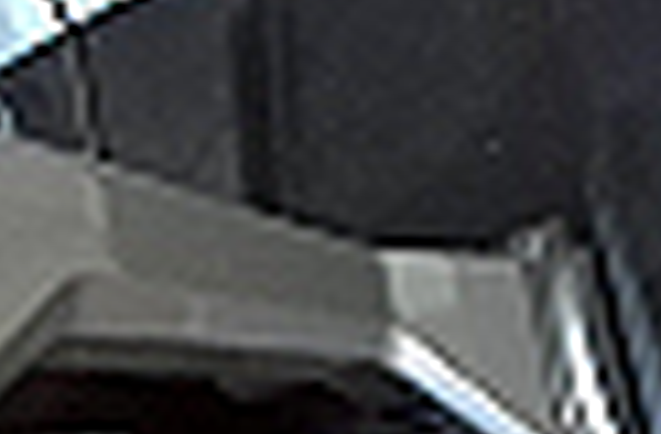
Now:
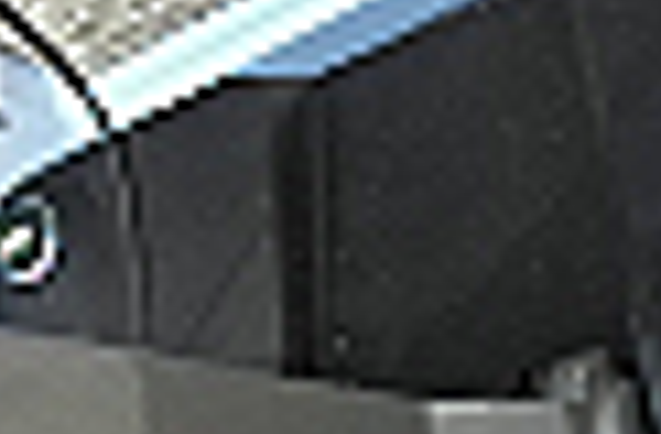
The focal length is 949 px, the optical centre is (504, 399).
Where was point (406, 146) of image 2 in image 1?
[364, 34]
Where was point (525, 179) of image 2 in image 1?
[484, 62]
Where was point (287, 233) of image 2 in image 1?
[246, 124]
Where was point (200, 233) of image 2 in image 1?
[158, 127]
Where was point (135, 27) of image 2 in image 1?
out of view
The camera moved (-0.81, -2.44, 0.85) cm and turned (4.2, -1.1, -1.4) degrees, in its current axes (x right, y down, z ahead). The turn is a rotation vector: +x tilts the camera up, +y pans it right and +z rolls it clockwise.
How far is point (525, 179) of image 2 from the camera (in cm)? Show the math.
In image 1: (484, 62)
Lens distortion: small
Corrected for the turn = (484, 62) rotated by (-4.2, 1.1, 1.4) degrees = (510, 138)
Disparity in y = 138 − 179 = -41 px
Pixels from centre = 138 − 399 = -261 px
Depth = (focal length × move down − pixels from centre × move ahead) / disparity = (949 × (-2.44) − (-261) × 0.85) / (-41) = (-2315.56 − (-221.85)) / (-41) = -2093.71 / (-41) = 51.1 cm
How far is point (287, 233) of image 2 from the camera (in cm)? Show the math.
In image 1: (246, 124)
Lens distortion: small
Corrected for the turn = (246, 124) rotated by (-4.2, 1.1, 1.4) degrees = (276, 193)
Disparity in y = 193 − 233 = -40 px
Pixels from centre = 193 − 399 = -206 px
Depth = (focal length × move down − pixels from centre × move ahead) / disparity = (949 × (-2.44) − (-206) × 0.85) / (-40) = (-2315.56 − (-175.1)) / (-40) = -2140.46 / (-40) = 53.5 cm
